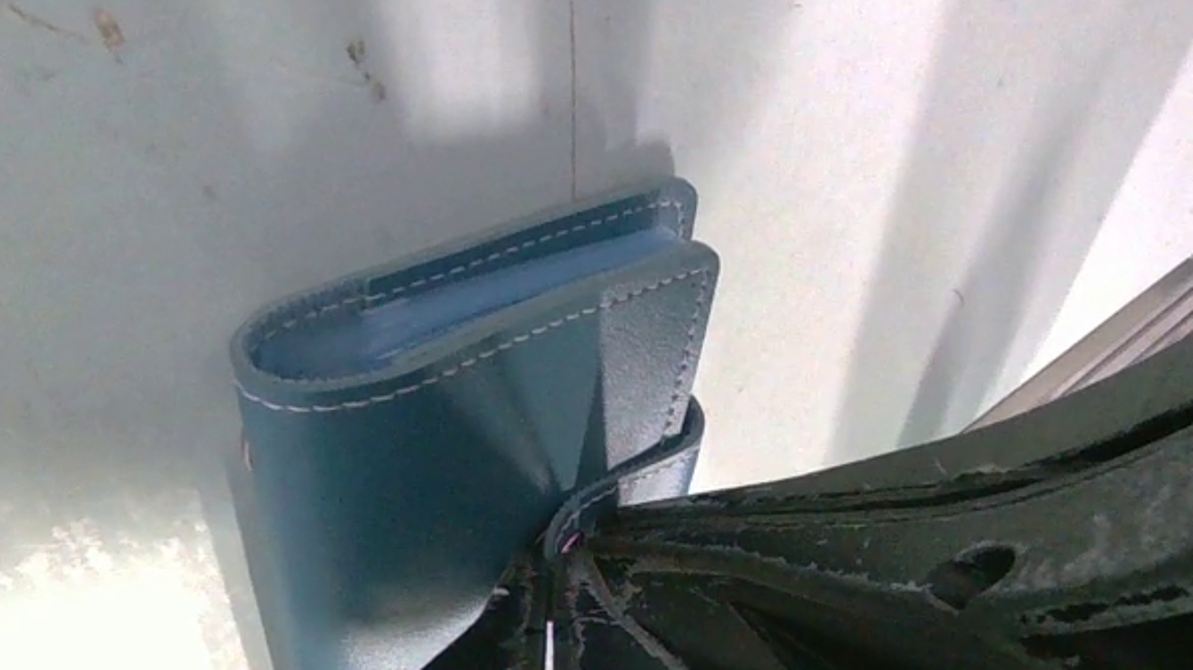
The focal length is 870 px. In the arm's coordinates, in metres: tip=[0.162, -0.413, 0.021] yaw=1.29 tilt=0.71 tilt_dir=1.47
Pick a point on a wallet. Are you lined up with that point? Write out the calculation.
Wallet: at (467, 402)
Where the gripper would land, going straight down: (495, 516)
Error right in the picture: about -0.014 m
Error up in the picture: about 0.045 m
Picture right, in the arm's axes = (cos(yaw), sin(yaw)) = (cos(1.29), sin(1.29)) = (0.277, 0.961)
Picture up, in the arm's axes = (-sin(yaw), cos(yaw)) = (-0.961, 0.277)
Move = error right * picture right + error up * picture up = -0.014 * (0.277, 0.961) + 0.045 * (-0.961, 0.277) = (-0.047, -0.001) m
Goal = tip + move = (0.162, -0.413) + (-0.047, -0.001) = (0.115, -0.414) m
Length of the move = sqrt((-0.047)^2 + (-0.001)^2) = 0.047 m
Lined up (within 0.02 m)? 0.047 >= 0.02, so no
